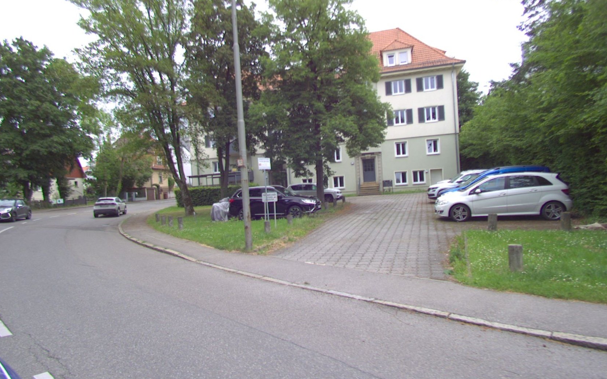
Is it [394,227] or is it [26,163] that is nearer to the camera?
[394,227]

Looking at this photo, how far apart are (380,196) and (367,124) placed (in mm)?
13226

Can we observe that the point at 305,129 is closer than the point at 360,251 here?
No

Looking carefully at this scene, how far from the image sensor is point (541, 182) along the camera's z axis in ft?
40.0

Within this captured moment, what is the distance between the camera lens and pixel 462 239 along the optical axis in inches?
348

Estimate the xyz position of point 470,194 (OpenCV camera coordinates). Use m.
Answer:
(5.82, 0.17, 12.80)

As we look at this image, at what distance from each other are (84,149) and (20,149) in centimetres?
650

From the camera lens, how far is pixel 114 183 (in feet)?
176

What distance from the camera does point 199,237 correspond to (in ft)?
40.0

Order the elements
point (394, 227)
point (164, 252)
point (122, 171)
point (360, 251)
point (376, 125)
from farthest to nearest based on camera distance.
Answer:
point (122, 171) > point (376, 125) > point (394, 227) > point (164, 252) > point (360, 251)

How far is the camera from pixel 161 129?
900 inches

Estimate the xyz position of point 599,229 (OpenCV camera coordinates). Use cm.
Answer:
(715, 93, 895)

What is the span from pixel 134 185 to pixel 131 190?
4.67 meters

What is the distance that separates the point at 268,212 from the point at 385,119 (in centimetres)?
1148

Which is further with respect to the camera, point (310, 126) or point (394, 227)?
point (310, 126)

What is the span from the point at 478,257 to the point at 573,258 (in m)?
1.48

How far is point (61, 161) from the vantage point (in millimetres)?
39659

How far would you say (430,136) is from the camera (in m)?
34.6

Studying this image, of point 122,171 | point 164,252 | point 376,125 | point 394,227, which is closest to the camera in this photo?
point 164,252

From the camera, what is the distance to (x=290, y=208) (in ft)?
56.6

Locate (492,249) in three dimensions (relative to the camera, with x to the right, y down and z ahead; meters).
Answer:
(3.85, 1.20, 7.50)

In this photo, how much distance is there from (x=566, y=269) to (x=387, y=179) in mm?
30027

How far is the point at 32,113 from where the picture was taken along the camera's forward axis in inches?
1321
